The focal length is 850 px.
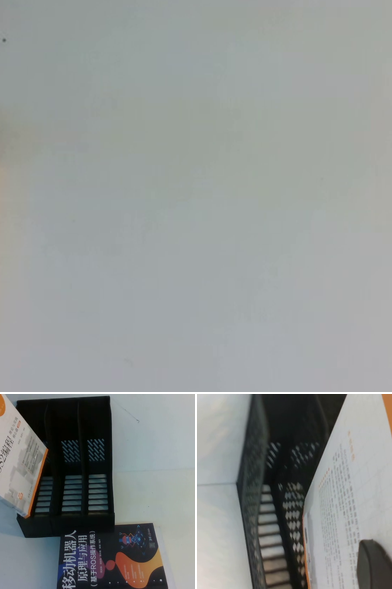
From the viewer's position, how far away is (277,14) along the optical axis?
57.0 cm

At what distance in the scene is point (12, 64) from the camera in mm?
551

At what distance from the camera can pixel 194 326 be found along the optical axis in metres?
0.46

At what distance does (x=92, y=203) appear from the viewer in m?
0.50

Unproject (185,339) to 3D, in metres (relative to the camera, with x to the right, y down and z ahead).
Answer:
(-0.006, 0.077, 0.459)

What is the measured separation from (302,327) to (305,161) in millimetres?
105

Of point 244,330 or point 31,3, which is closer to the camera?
point 244,330

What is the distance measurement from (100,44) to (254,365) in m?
0.23

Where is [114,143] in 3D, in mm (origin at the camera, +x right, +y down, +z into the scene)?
(-50, -32, 521)

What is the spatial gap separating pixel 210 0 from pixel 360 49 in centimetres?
10.4

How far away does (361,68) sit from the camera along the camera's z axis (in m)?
0.55

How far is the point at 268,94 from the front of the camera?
1.766 feet

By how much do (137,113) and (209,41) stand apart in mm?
73

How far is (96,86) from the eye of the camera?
1.777 ft

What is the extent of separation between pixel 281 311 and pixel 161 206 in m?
0.09

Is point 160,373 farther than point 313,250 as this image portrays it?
No

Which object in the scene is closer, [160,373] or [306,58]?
[160,373]

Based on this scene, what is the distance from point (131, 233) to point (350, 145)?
0.466 feet

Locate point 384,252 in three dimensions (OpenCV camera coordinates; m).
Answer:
(0.104, 0.032, 0.485)

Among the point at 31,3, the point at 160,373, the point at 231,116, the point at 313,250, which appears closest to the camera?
the point at 160,373

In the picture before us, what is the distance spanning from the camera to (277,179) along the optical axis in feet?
1.67

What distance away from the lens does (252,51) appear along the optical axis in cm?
55.5

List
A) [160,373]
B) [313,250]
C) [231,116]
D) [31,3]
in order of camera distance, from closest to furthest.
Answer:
[160,373] < [313,250] < [231,116] < [31,3]
